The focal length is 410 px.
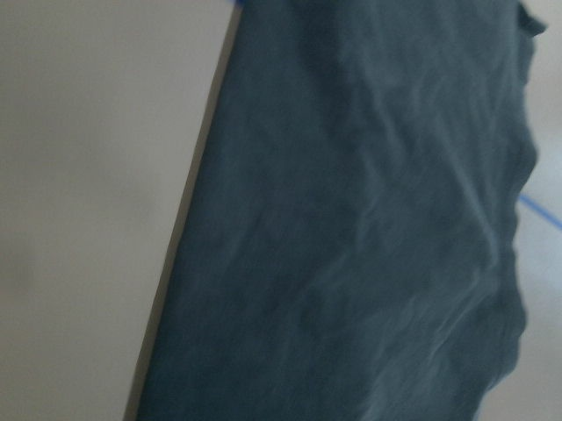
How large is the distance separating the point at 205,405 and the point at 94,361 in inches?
2.74

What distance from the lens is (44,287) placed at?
0.657 ft

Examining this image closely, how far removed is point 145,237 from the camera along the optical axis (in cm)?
22.7

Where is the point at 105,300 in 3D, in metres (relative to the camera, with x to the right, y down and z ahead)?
(-0.093, 0.046, 0.216)

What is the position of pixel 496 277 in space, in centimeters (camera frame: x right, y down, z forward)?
(22.0, 6.6, 41.7)

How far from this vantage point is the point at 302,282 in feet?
0.924

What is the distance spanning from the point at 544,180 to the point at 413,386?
0.325 meters

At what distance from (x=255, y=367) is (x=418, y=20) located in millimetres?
311

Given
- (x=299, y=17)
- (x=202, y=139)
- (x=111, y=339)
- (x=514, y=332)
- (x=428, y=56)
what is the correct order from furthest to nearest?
1. (x=514, y=332)
2. (x=428, y=56)
3. (x=299, y=17)
4. (x=202, y=139)
5. (x=111, y=339)

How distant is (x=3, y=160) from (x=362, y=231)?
0.232 meters

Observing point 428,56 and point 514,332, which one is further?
point 514,332

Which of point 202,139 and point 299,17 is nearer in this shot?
point 202,139

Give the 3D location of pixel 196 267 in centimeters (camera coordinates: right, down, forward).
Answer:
(-5.0, 3.2, 23.8)

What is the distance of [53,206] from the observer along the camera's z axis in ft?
0.665

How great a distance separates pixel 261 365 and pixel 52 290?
0.429 feet

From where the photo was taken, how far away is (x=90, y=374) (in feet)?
0.694

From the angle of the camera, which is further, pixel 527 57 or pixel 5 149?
pixel 527 57

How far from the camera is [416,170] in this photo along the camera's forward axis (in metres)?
0.347

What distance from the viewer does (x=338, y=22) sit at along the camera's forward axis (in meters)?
0.291

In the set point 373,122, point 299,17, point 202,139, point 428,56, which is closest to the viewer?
point 202,139

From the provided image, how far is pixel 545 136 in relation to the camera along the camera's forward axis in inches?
19.84

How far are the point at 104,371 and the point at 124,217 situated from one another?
8.2 cm

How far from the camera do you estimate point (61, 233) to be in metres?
0.204
